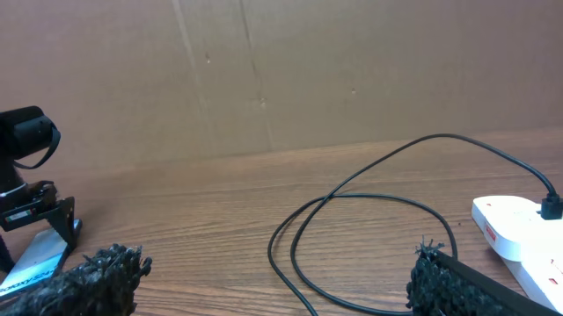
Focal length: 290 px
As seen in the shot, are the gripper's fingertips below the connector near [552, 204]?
Yes.

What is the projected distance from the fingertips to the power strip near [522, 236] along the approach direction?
The along-axis distance from the fingertips to the power strip near [522, 236] works out to 13.3 cm.

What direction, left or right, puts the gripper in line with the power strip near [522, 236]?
To bring the tool in line with the power strip near [522, 236], nudge it right.

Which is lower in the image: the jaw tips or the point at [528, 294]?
The point at [528, 294] is lower in the image.

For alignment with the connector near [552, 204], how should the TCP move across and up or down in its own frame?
To center the connector near [552, 204] on the tool axis, the gripper moves 24.0 cm to the right and 7.1 cm down.

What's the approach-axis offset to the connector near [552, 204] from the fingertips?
In the gripper's forward direction, the gap from the tips to the connector near [552, 204] measures 14.0 cm.

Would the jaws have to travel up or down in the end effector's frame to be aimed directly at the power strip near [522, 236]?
To aim directly at the power strip near [522, 236], the end effector must shift, in its own frame, down.

